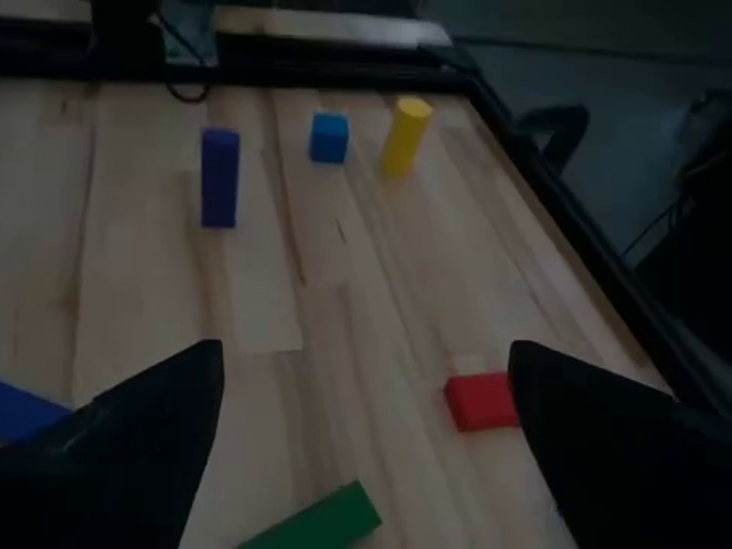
From the lens, the green block at (307, 525) is about 9.1 in away.
Relative to the camera, the spot at (674, 102) is deeper than the spot at (267, 345) by 102.4 in.
The spot at (552, 234) lies at roughly 17.6 in from the camera.
Of the spot at (554, 310) and the spot at (244, 429), the lower depth value goes to the spot at (244, 429).
The vector from the green block at (307, 525) to the spot at (244, 429) has a length of 2.5 in.
